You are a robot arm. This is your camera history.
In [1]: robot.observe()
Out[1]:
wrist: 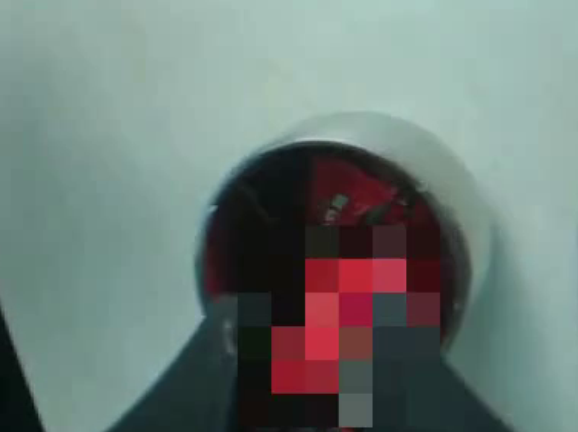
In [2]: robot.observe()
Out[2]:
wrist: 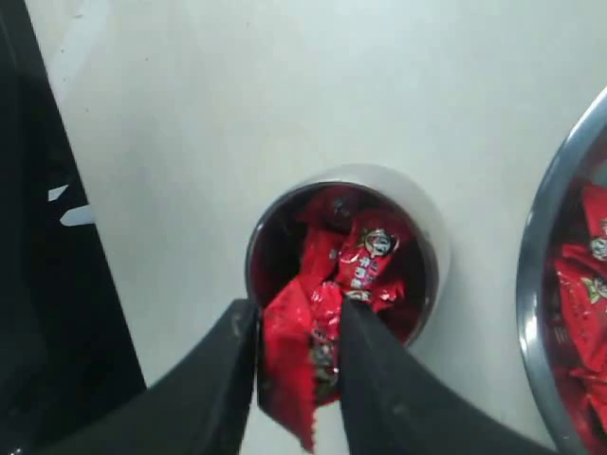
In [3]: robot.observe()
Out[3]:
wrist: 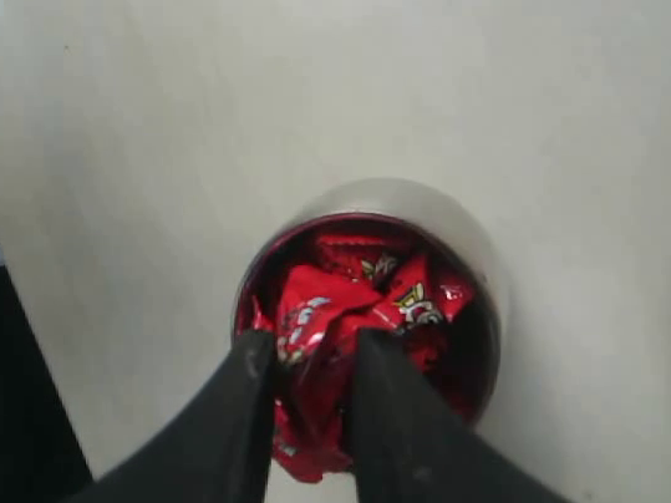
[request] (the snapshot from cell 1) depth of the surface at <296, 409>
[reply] 0.090 m.
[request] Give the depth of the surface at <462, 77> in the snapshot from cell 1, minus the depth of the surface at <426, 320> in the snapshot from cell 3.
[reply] 0.076 m.
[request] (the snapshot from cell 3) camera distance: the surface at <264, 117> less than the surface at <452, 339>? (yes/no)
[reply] No.
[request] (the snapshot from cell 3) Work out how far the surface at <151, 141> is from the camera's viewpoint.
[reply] 0.240 m.
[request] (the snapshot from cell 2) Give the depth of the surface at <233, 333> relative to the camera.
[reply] 0.095 m.
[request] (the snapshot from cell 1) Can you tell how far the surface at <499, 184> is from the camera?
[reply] 0.241 m.
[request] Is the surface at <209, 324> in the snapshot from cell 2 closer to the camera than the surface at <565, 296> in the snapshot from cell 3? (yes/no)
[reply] No.
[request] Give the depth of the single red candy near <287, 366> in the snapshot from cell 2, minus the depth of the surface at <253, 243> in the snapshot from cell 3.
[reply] -0.131 m.
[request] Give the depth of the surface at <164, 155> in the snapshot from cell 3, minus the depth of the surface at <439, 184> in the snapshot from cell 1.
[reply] 0.060 m.
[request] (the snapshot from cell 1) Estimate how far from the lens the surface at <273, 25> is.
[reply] 0.256 m.
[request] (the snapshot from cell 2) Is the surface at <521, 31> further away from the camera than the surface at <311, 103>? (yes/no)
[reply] No.
